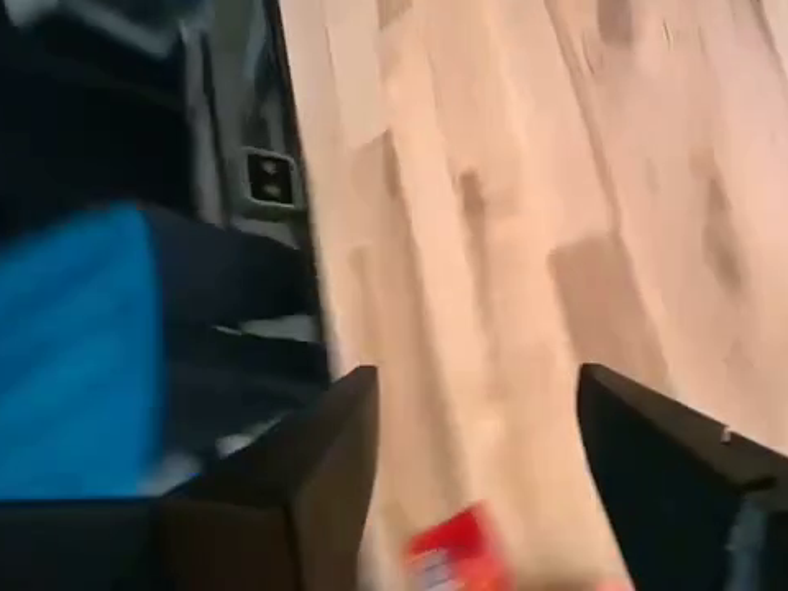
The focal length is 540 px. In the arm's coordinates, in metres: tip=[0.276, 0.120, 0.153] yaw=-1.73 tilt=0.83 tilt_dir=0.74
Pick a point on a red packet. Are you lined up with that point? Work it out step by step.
Red packet: pixel (452, 555)
Going straight down, the gripper lands at: (704, 374)
Offset right in the picture ~ -0.142 m
Offset up in the picture ~ -0.108 m
Picture right, in the arm's axes = (cos(yaw), sin(yaw)) = (cos(-1.73), sin(-1.73)) = (-0.159, -0.987)
Picture up, in the arm's axes = (-sin(yaw), cos(yaw)) = (0.987, -0.159)
Move = offset right * picture right + offset up * picture up = -0.142 * (-0.159, -0.987) + (-0.108) * (0.987, -0.159) = (-0.084, 0.157) m
Goal = tip + move = (0.276, 0.120) + (-0.084, 0.157) = (0.192, 0.277) m
Distance to move = sqrt((-0.084)**2 + 0.157**2) = 0.178 m
Lined up (within 0.02 m)? 0.178 >= 0.02, so no
